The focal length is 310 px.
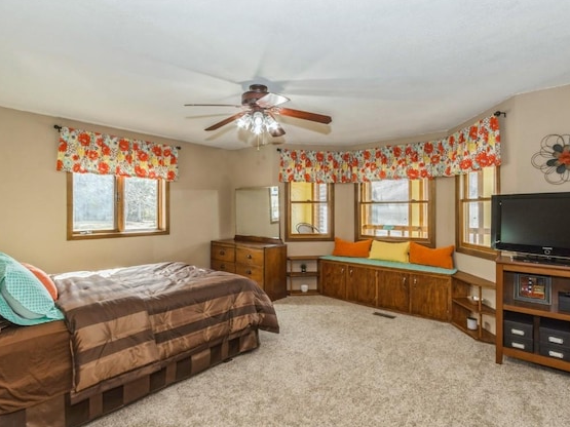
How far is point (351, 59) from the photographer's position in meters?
2.20

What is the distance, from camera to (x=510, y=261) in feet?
8.41

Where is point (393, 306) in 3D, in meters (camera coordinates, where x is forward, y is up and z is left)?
(4.05, -1.24, -1.46)

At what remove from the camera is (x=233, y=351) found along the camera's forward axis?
2.76 meters

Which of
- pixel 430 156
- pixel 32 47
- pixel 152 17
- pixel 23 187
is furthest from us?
pixel 430 156

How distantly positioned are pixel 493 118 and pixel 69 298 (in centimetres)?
403

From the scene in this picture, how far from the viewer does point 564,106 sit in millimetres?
2629

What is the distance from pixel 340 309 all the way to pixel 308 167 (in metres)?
2.20

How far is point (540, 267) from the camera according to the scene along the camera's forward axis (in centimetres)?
238

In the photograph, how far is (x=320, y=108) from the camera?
10.6 feet

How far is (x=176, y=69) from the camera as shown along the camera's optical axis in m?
2.38

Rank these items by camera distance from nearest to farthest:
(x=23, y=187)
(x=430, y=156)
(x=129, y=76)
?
(x=129, y=76) → (x=23, y=187) → (x=430, y=156)

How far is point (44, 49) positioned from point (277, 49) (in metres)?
1.58

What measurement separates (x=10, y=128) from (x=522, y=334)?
5.33 m

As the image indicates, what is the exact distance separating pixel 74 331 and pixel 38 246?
87.0 inches

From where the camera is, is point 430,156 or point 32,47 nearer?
point 32,47

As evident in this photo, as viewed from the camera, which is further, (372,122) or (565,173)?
(372,122)

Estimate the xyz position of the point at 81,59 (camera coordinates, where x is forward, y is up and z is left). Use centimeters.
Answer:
(224, 111, 146)

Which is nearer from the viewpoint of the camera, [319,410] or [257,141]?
[319,410]

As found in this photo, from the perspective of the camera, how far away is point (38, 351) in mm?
1778

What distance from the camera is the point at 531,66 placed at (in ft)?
7.50

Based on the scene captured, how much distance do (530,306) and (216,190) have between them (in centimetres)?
436

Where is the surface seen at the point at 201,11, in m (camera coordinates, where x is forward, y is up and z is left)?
(1.70, 1.11, 0.46)
